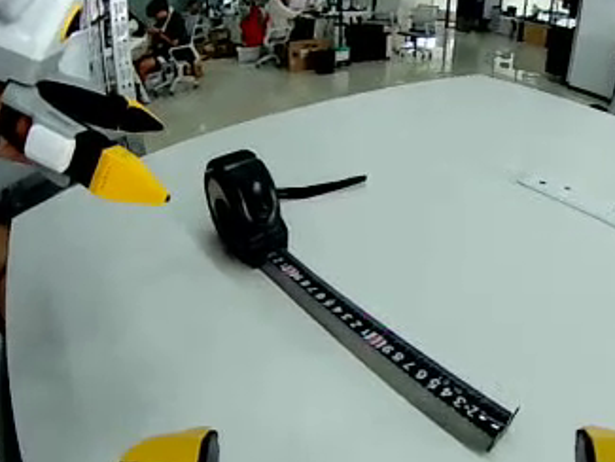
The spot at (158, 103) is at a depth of 392.6cm.
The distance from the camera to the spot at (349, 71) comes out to 456.7cm.
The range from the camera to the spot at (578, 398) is 19.8cm.
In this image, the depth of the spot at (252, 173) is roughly 32.8cm.
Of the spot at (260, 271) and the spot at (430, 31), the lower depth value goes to the spot at (260, 271).
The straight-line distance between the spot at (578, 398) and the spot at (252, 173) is 29.6cm.
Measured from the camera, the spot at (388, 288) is 30.8cm away.
